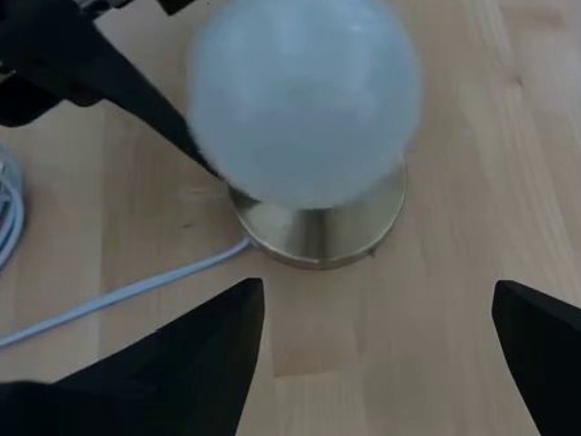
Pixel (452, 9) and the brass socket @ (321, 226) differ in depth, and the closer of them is the brass socket @ (321, 226).
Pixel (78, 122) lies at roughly 26.5 centimeters from the camera.
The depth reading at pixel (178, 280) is 23.3 centimeters.
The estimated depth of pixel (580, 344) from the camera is 7.1 centimeters.
